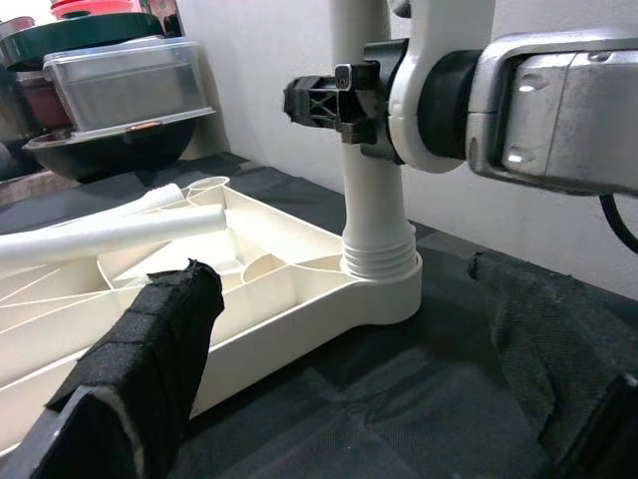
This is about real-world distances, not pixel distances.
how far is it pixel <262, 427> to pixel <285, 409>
1.7 cm
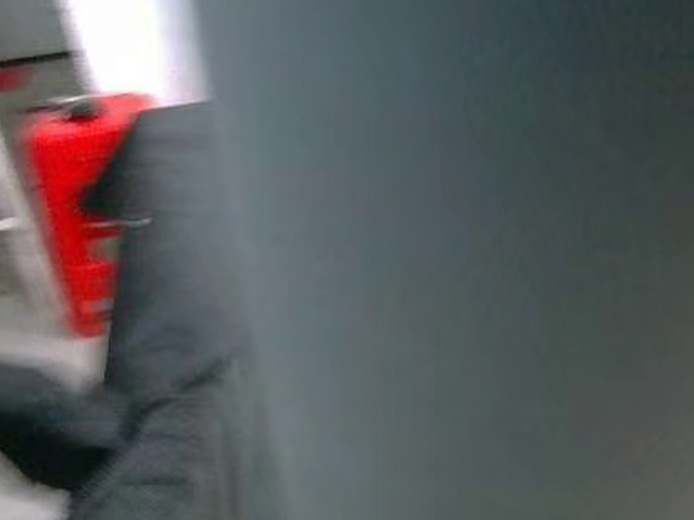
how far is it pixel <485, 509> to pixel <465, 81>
3.9 cm
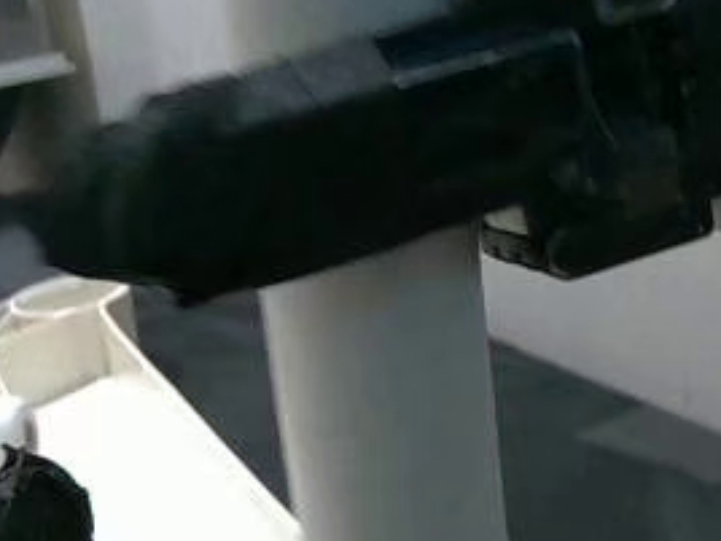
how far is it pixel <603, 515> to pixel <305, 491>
20.0 cm
